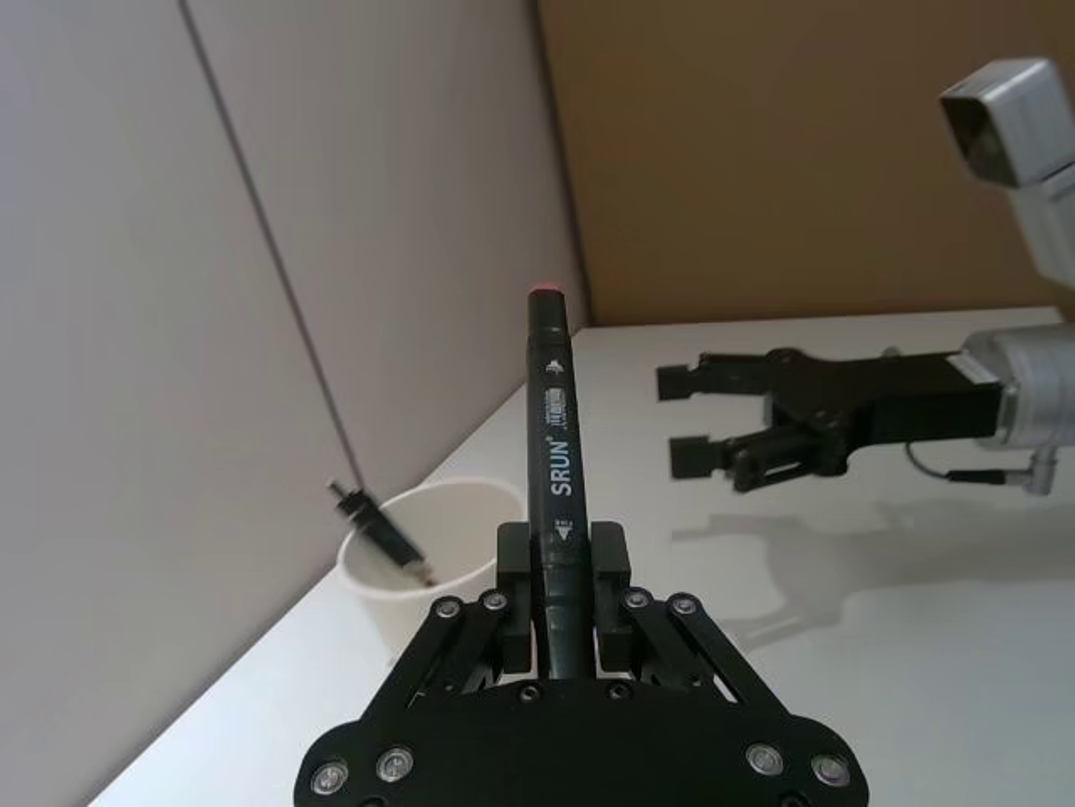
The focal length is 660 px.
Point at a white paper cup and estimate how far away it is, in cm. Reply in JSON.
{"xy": [449, 516], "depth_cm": 34.4}
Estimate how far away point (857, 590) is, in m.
0.367
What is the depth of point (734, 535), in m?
0.434
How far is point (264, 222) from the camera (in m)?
0.443
